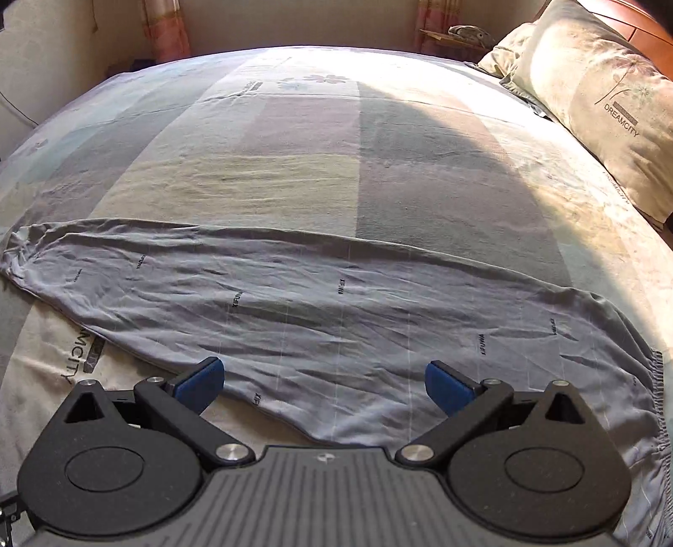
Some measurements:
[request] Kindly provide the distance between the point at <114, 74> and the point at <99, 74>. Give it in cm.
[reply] Around 12.4 cm, point to point.
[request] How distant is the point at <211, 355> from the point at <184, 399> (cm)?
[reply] Close to 12.7 cm.
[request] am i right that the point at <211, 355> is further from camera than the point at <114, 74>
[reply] no
